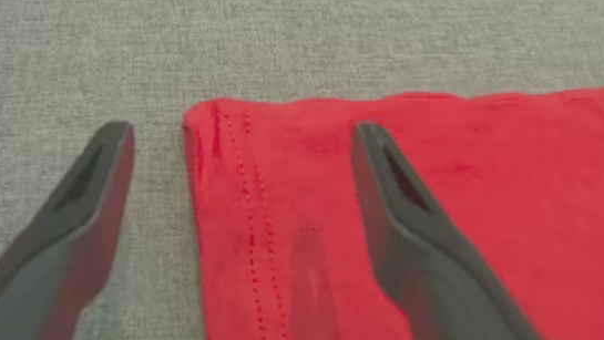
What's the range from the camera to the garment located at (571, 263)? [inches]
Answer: 6.0 inches
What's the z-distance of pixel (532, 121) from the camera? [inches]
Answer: 6.7 inches
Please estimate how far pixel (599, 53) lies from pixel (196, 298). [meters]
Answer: 0.160 meters
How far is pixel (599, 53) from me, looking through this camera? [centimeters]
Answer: 19.8 centimeters
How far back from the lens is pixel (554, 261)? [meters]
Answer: 0.151 meters
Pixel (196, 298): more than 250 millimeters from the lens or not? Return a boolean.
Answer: false
